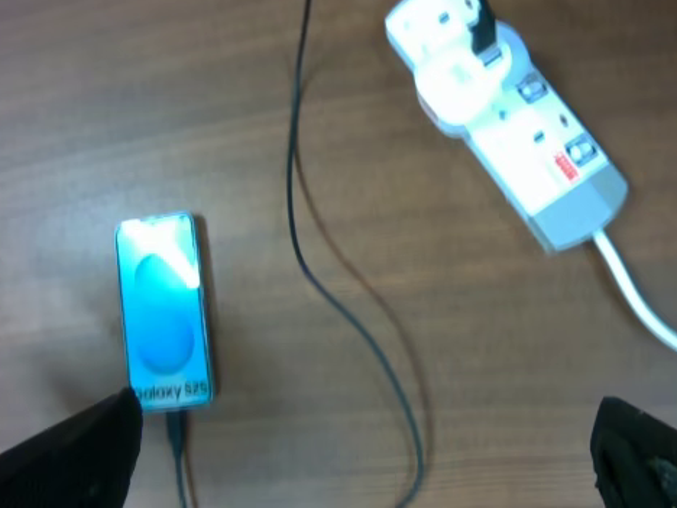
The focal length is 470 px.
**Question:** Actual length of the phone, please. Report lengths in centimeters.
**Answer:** 14.9

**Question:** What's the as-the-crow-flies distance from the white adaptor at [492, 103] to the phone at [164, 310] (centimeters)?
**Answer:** 28.2

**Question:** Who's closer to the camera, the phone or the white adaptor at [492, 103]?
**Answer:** white adaptor

